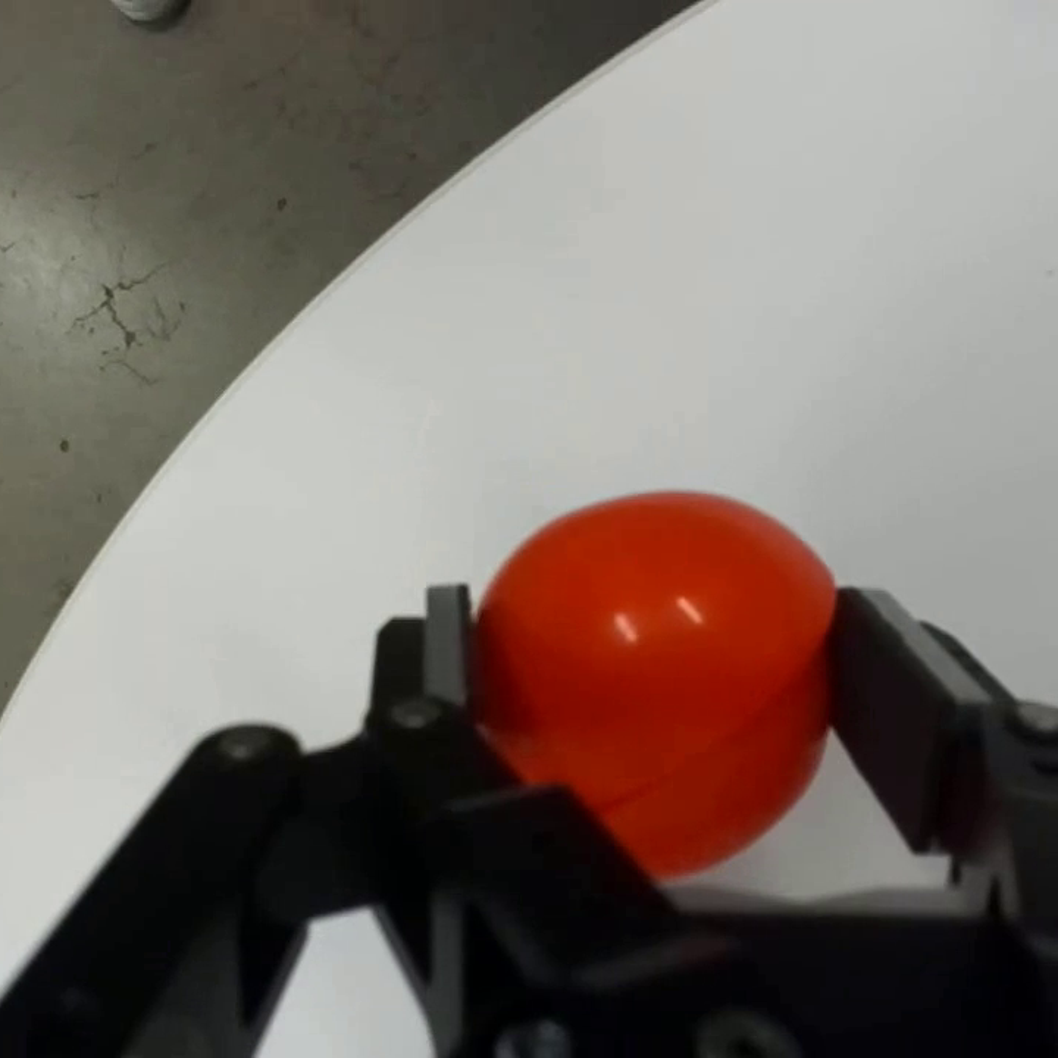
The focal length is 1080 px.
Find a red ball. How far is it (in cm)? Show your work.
Pixel: (661, 661)
Edge pixels: (516, 550), (813, 773)
Size in pixels = √((813 - 516)² + (773 - 550)²) = 371 px
Physical size ≈ 5.5 cm
Distance from the camera = focal length · physical size / size in pixels = 1080 · 5.5 / 371 = 16.0 cm
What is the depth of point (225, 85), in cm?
110.0
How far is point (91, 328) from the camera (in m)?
1.180
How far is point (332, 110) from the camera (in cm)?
106.1
